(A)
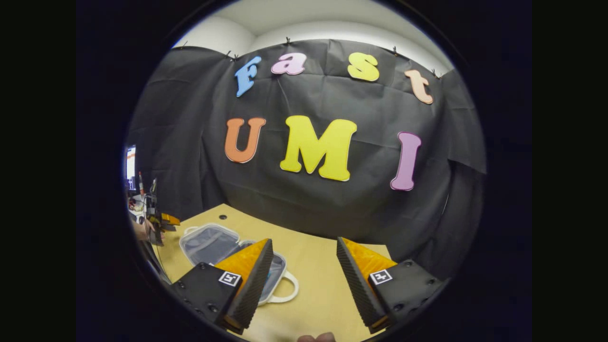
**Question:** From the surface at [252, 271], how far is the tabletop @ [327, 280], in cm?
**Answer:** 52.4 cm

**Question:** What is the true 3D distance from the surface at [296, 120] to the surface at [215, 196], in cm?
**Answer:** 86.6 cm

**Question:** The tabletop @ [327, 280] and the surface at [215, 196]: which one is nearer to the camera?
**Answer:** the tabletop @ [327, 280]

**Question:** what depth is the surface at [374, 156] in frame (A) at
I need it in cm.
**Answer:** 65.2 cm

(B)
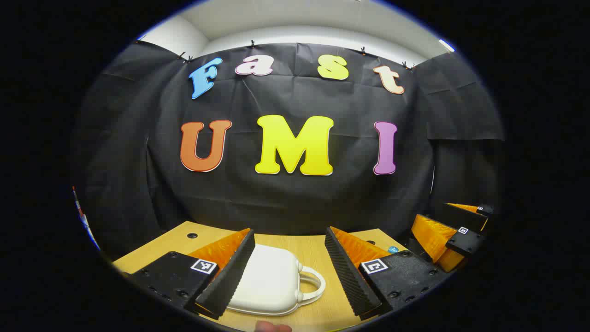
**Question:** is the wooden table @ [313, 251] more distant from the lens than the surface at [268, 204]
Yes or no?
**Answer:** no

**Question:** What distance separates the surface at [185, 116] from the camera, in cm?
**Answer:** 60.6 cm

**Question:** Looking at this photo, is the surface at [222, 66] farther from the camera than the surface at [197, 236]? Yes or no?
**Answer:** yes

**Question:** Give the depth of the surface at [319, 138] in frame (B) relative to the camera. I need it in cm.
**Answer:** 63.1 cm

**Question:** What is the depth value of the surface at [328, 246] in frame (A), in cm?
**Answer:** 66.2 cm

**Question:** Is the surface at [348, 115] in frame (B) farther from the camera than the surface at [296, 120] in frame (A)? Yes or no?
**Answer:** no

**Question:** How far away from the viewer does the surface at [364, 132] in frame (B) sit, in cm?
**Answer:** 63.9 cm

